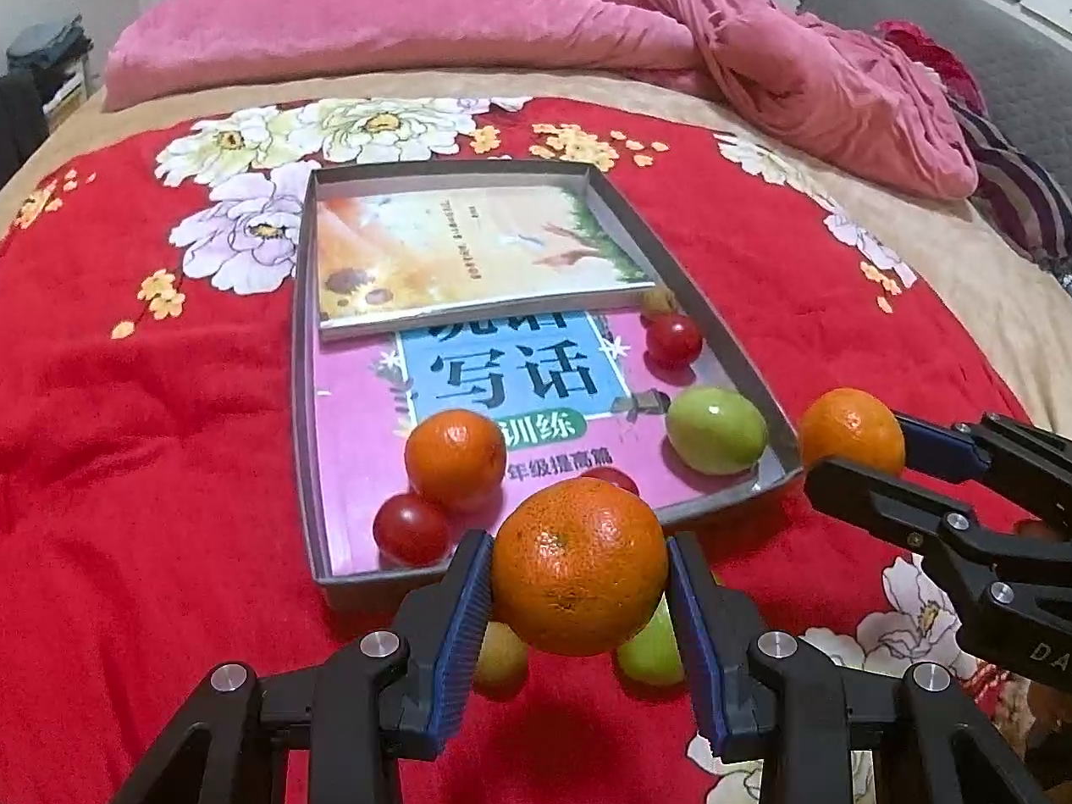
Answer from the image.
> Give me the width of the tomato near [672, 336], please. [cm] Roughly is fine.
About 3 cm
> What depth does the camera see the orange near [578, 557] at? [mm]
About 105 mm
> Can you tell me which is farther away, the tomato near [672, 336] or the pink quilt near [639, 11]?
The pink quilt
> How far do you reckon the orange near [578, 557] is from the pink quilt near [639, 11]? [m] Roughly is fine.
About 0.87 m
